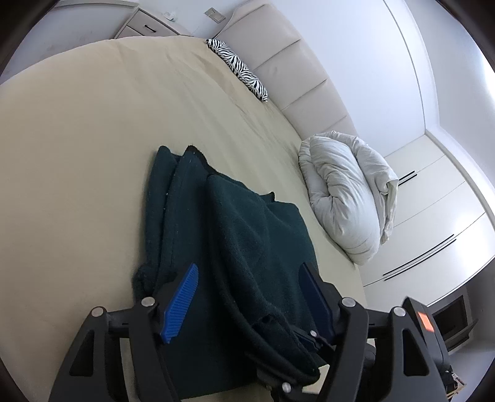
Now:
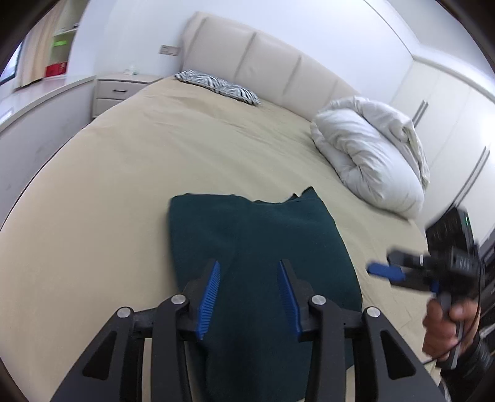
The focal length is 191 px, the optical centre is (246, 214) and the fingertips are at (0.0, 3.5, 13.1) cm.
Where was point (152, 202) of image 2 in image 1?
[148, 142]
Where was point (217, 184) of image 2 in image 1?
[211, 152]
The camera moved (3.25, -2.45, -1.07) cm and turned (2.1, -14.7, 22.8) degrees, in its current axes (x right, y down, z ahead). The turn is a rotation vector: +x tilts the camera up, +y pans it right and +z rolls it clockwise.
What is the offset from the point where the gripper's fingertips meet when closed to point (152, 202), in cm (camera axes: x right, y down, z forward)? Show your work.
Same point in image 1: (148, 142)
Lens distortion: too large to triangulate
Depth by eye ≈ 22.5 cm
Right of the camera ≈ -12.1 cm
Down from the camera ≈ -1.6 cm
Offset = (right, down, depth) - fingertips = (-12.1, -1.6, 22.5) - (0.0, 3.5, 13.1) = (-12.1, -5.1, 9.4) cm
Is that point where the fingertips would close? no
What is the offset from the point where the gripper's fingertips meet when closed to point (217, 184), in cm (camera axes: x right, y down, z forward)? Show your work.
Same point in image 1: (211, 152)
Lens distortion: too large to triangulate
Depth by eye ≈ 31.1 cm
Right of the camera = (x - centre x) × depth / focal length = (217 - 246) × 31.1 / 191 = -4.7 cm
Down from the camera = (y - centre y) × depth / focal length = (184 - 214) × 31.1 / 191 = -4.9 cm
Offset = (right, down, depth) - fingertips = (-4.7, -4.9, 31.1) - (0.0, 3.5, 13.1) = (-4.7, -8.4, 18.0) cm
Is that point where the fingertips would close? no
